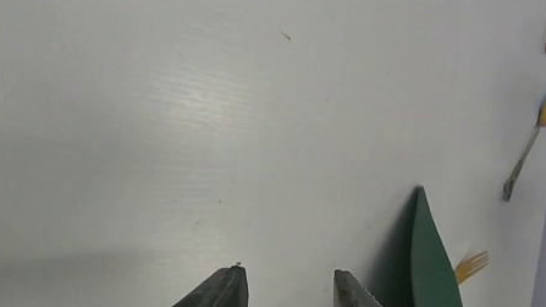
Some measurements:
Along the approach axis only, how far from the fingertips to the gold fork at [476, 262] in inches? Leave out the unit.
Answer:
9.0
Quick one: is the gold fork at [476, 262] leftward of the tool tip? Reply YES or NO.
Answer:
NO
